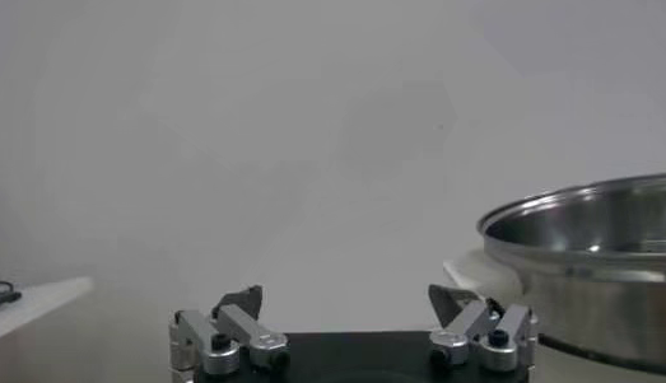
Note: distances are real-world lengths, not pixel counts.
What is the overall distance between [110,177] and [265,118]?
0.273 meters

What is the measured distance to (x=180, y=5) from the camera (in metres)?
0.657

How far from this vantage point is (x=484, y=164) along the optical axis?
0.678 meters

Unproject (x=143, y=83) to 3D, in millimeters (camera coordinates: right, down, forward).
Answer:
(-304, -173, 664)

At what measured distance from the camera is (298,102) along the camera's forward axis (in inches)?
26.32

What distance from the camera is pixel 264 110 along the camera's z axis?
669mm

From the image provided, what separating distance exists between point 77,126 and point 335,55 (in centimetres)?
43.3

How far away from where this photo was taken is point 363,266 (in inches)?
27.24

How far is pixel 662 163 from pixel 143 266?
85.0 centimetres

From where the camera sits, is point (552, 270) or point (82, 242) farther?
point (82, 242)

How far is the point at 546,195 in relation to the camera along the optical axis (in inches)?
18.30

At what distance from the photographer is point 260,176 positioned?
677 mm

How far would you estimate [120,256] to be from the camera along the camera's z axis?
0.685 m

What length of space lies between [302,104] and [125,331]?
0.483 m

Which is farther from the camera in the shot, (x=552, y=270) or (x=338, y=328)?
(x=338, y=328)

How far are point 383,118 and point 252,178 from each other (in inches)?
9.08

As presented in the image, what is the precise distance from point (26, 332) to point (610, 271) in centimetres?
83.7

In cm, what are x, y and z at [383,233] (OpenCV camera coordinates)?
(8.2, 6.8, 68.7)

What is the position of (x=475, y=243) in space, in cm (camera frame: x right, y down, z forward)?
(23.2, 8.5, 69.0)

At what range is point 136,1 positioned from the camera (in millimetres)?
655
